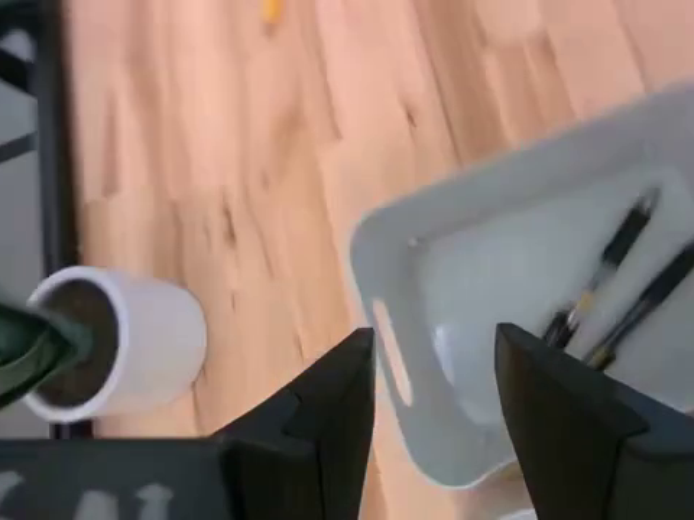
Q: how much do i slide the jaws over and up or down so they're lined up on the black pen @ (602, 356)
(Unit: cm)
A: right 10.9, then down 8.3
Q: From the tips of the fingers, how far forward along the approach axis is the black pen @ (602, 356) (cm)? Just the number.
A: 13.4
Q: Which way must you shift to be aligned with the pencil tray @ (476, 253): left or right?
A: right
Q: How far is the pencil tray @ (476, 253) beyond where the jaws currently end, along the gripper axis (cm)? Just the number.
A: 18.5
